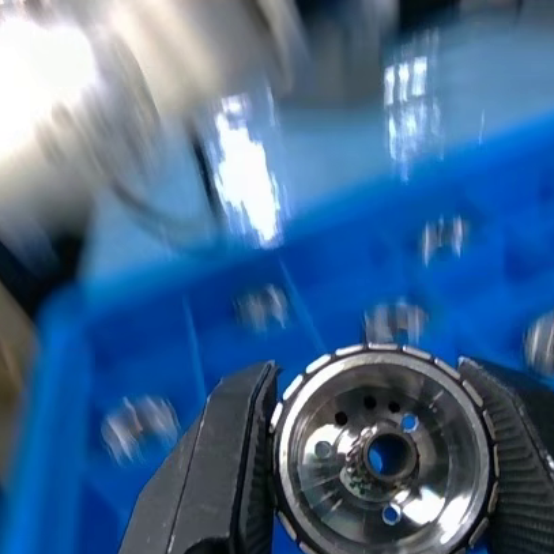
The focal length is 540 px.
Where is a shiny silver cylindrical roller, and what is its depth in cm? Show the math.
Position in the image: (387, 470)
Opposite edges: (274, 468), (494, 459)
Size in the image = √((494 - 274)² + (468 - 459)²) = 220 px
Actual size ≈ 3.2 cm
Depth = focal length × actual size / size in the image = 540 × 3.2 / 220 = 7.9 cm
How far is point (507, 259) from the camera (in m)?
0.245
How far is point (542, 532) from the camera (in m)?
0.066
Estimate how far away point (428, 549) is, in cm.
7.8
